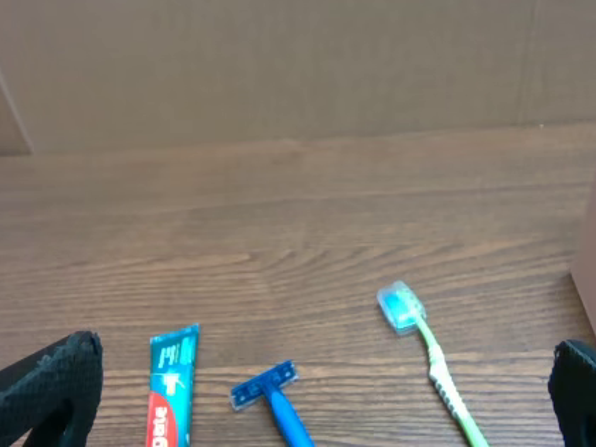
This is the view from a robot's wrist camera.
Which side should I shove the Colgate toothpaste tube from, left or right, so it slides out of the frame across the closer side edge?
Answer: right
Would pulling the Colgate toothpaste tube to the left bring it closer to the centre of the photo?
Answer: no
